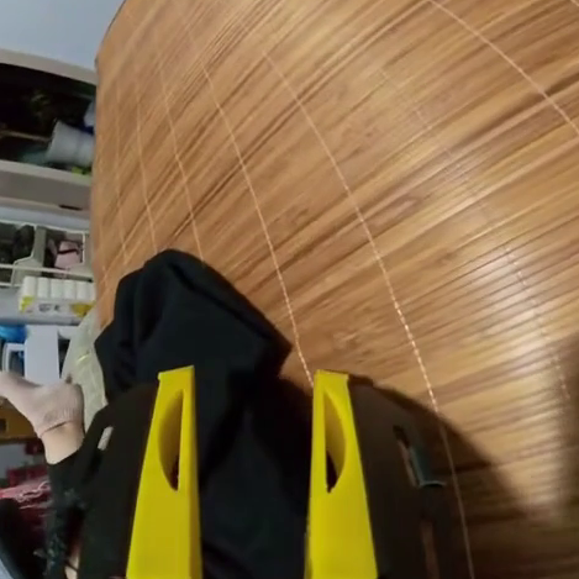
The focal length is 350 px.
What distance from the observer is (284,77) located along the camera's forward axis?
45.2 centimetres

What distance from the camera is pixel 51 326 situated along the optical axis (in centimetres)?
339.0

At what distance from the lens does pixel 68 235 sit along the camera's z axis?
11.223 ft

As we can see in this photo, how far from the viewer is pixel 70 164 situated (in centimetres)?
400.7

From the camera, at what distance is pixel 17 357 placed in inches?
119.43

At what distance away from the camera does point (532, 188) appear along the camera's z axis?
17.1 cm

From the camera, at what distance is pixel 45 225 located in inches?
130.53

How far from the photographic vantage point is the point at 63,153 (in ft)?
12.845
